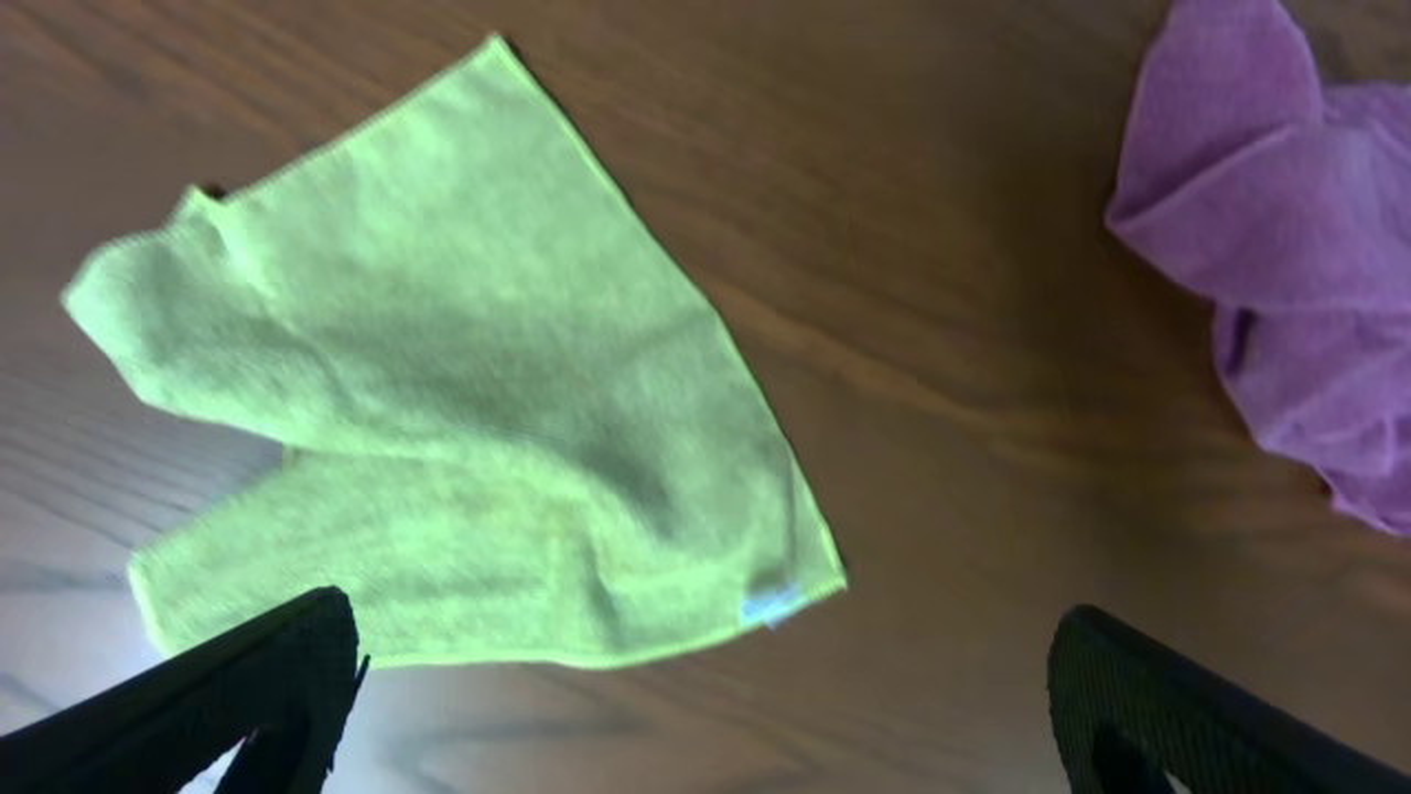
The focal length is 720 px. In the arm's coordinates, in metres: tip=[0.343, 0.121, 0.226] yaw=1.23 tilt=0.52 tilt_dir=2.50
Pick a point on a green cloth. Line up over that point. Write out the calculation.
Green cloth: pixel (424, 312)
Where the gripper would land: (616, 505)
Offset right in the picture ≈ -0.084 m
Offset up in the picture ≈ 0.086 m
Picture right, in the arm's axes = (cos(yaw), sin(yaw)) = (cos(1.23), sin(1.23)) = (0.334, 0.942)
Picture up, in the arm's axes = (-sin(yaw), cos(yaw)) = (-0.942, 0.334)
Move = offset right × picture right + offset up × picture up = -0.084 × (0.334, 0.942) + 0.086 × (-0.942, 0.334) = (-0.109, -0.050) m
Goal = tip + move = (0.343, 0.121) + (-0.109, -0.050) = (0.234, 0.071) m
Distance to move = √((-0.109)² + (-0.050)²) = 0.120 m
Lined up to begin with (within 0.02 m)? 0.120 ≥ 0.02, so no
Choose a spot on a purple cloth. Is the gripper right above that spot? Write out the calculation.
Purple cloth: pixel (1262, 201)
Where the gripper would land: (616, 505)
Offset right in the picture ≈ 0.293 m
Offset up in the picture ≈ 0.140 m
Picture right, in the arm's axes = (cos(yaw), sin(yaw)) = (cos(1.23), sin(1.23)) = (0.334, 0.942)
Picture up, in the arm's axes = (-sin(yaw), cos(yaw)) = (-0.942, 0.334)
Move = offset right × picture right + offset up × picture up = 0.293 × (0.334, 0.942) + 0.140 × (-0.942, 0.334) = (-0.034, 0.323) m
Goal = tip + move = (0.343, 0.121) + (-0.034, 0.323) = (0.309, 0.444) m
Distance to move = √((-0.034)² + 0.323²) = 0.325 m
Lined up (within 0.02 m)? 0.325 ≥ 0.02, so no
